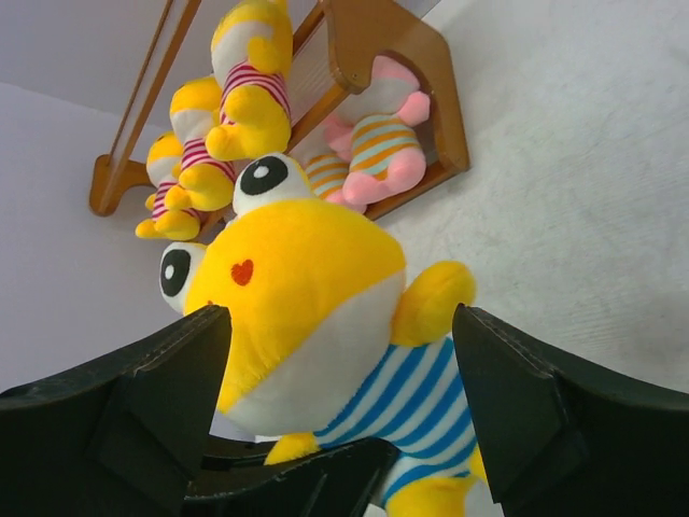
To separate the yellow toy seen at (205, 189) from the gripper, is it good advice to move the yellow toy toward the camera image's left?
=> yes
If the camera were level and pointing due south, would the yellow toy be toward the west or east?
=> east
